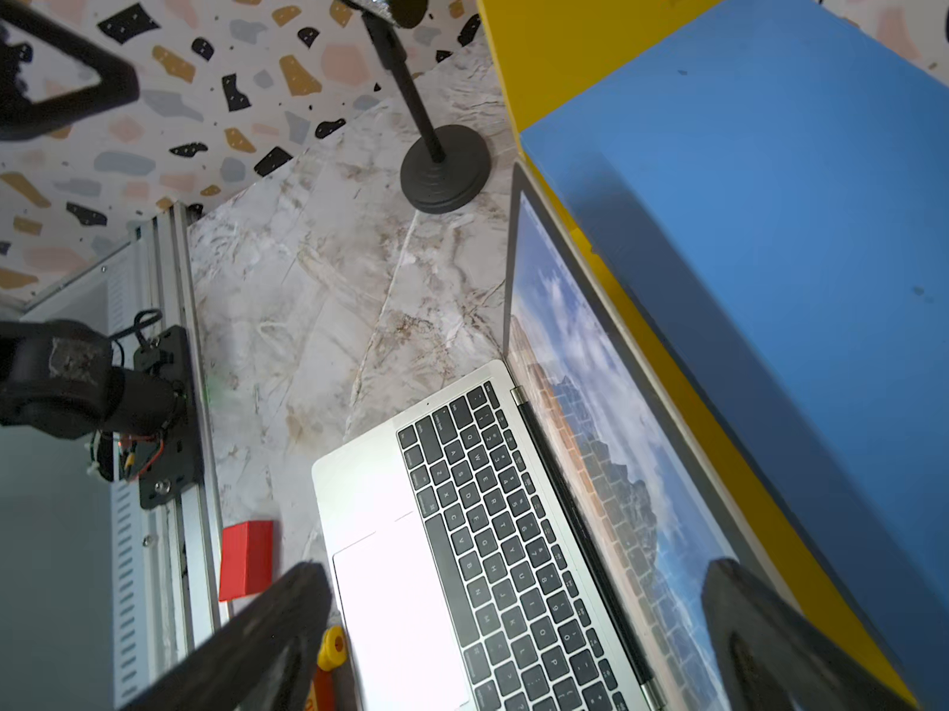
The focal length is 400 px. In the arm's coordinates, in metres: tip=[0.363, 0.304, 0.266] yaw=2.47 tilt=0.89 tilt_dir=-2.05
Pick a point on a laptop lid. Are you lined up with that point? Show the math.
Laptop lid: pixel (662, 516)
Going straight down, the gripper lands at: (591, 551)
Offset right in the picture ≈ 0.042 m
Offset up in the picture ≈ 0.017 m
Picture right, in the arm's axes = (cos(yaw), sin(yaw)) = (cos(2.47), sin(2.47)) = (-0.783, 0.622)
Picture up, in the arm's axes = (-sin(yaw), cos(yaw)) = (-0.622, -0.783)
Move = offset right × picture right + offset up × picture up = 0.042 × (-0.783, 0.622) + 0.017 × (-0.622, -0.783) = (-0.043, 0.013) m
Goal = tip + move = (0.363, 0.304) + (-0.043, 0.013) = (0.320, 0.317) m
Length of the move = √((-0.043)² + 0.013²) = 0.045 m
Lined up (within 0.02 m)? 0.045 ≥ 0.02, so no
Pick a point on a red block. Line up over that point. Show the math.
Red block: pixel (246, 539)
Going straight down, the gripper lands at: (591, 551)
Offset right in the picture ≈ -0.307 m
Offset up in the picture ≈ 0.005 m
Picture right, in the arm's axes = (cos(yaw), sin(yaw)) = (cos(2.47), sin(2.47)) = (-0.783, 0.622)
Picture up, in the arm's axes = (-sin(yaw), cos(yaw)) = (-0.622, -0.783)
Move = offset right × picture right + offset up × picture up = -0.307 × (-0.783, 0.622) + 0.005 × (-0.622, -0.783) = (0.237, -0.195) m
Goal = tip + move = (0.363, 0.304) + (0.237, -0.195) = (0.600, 0.109) m
Length of the move = √(0.237² + (-0.195)²) = 0.307 m
Lined up before moving (within 0.02 m)? 0.307 ≥ 0.02, so no
